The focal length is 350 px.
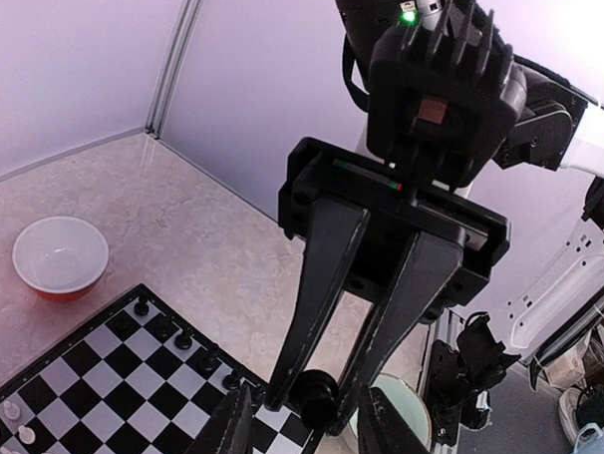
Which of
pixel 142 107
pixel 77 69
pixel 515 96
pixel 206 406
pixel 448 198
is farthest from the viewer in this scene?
pixel 142 107

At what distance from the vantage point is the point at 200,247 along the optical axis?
519 mm

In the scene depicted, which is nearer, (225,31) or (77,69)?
(77,69)

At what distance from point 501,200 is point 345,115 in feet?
1.050

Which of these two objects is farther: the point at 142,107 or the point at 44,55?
the point at 142,107

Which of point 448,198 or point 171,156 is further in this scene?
point 171,156

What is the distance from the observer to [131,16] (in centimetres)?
50.5

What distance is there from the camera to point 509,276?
1.988ft

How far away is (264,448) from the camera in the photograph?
310 mm

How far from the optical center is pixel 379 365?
0.352 ft

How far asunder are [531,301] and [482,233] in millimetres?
332

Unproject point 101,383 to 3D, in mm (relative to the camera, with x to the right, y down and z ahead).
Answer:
(-198, 154, 285)

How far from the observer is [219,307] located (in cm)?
44.8

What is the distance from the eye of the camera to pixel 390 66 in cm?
7.8

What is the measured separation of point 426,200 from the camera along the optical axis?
134 millimetres

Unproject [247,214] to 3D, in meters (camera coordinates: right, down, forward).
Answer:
(-0.099, -0.024, 0.636)

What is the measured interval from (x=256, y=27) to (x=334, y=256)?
2.047ft

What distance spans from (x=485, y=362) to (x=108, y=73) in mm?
776

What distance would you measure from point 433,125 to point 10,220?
0.531 m

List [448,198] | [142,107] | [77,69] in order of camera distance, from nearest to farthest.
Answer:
[448,198] < [77,69] < [142,107]

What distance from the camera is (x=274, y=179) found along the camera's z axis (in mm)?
716

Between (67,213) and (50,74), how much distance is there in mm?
232

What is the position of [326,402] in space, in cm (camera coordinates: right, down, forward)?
(0.8, 5.6, 10.2)
